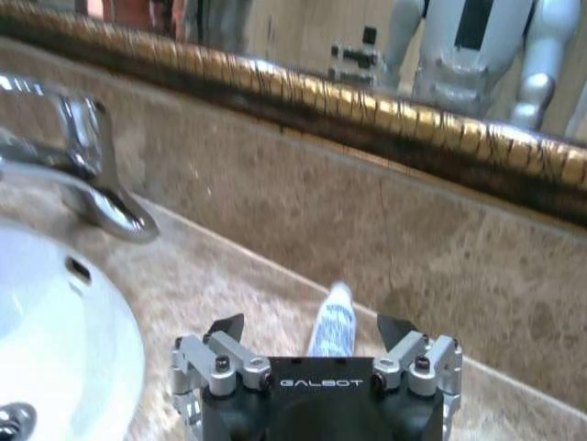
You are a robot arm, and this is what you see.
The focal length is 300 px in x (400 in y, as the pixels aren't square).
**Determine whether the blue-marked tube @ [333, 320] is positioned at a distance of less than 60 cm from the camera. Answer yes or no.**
yes

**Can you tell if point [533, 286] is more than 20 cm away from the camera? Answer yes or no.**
yes

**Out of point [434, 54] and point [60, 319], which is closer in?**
point [60, 319]

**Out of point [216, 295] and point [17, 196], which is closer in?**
point [216, 295]

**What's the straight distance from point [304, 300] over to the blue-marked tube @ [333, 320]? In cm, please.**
about 8.1 cm

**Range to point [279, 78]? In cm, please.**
about 32.2 cm

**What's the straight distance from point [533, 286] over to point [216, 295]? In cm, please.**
about 30.8 cm

